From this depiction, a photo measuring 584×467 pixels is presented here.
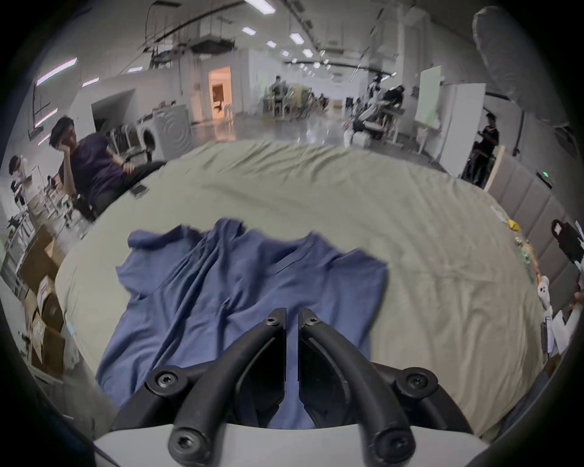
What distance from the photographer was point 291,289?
24.6cm

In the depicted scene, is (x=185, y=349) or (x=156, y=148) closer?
(x=185, y=349)

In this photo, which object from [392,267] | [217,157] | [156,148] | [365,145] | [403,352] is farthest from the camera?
[365,145]

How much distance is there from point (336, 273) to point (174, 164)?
2.898 ft

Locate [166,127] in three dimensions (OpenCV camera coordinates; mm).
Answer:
(-1531, -1302, 1467)

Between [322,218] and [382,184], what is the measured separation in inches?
11.48

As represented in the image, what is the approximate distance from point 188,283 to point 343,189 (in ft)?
1.408

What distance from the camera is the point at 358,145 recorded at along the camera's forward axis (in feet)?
8.417

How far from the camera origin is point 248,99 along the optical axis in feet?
16.838

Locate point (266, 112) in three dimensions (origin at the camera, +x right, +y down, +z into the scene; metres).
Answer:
(-0.929, -4.475, 5.298)

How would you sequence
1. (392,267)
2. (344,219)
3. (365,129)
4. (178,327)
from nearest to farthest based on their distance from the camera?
(178,327), (392,267), (344,219), (365,129)

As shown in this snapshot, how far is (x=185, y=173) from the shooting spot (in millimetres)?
568

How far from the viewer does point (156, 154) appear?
5.753 feet

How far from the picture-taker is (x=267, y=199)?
41.5cm

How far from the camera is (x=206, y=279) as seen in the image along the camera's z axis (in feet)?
0.833

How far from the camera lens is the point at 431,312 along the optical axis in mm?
204

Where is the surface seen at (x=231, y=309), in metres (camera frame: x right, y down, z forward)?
(-0.086, 0.107, 0.222)

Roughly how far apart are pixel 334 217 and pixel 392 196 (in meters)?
0.226

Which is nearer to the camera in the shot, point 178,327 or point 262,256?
point 178,327

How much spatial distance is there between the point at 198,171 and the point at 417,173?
90.8 cm

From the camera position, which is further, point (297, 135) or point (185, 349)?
point (297, 135)

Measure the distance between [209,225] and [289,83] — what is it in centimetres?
620.3

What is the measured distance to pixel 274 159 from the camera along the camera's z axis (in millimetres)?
621
